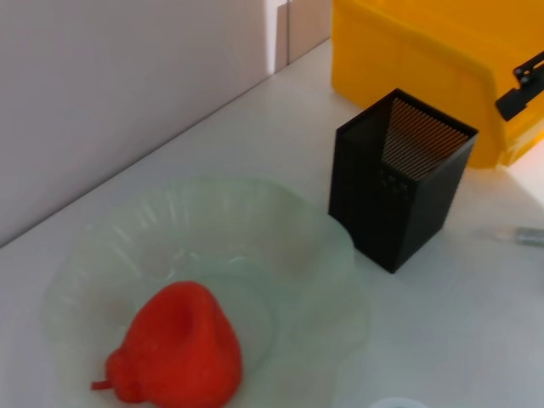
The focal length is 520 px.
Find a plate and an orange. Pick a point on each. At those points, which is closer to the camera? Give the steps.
Plate: at (327, 271), depth ≈ 37.8 cm
Orange: at (174, 356), depth ≈ 30.7 cm
Compare the depths: 30.7 < 37.8
Closer: orange
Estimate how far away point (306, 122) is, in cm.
54.2
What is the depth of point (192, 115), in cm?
53.3
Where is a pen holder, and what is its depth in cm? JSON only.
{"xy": [399, 192], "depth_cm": 35.1}
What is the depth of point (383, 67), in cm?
48.6
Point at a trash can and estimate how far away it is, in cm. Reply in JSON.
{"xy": [425, 60], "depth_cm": 44.1}
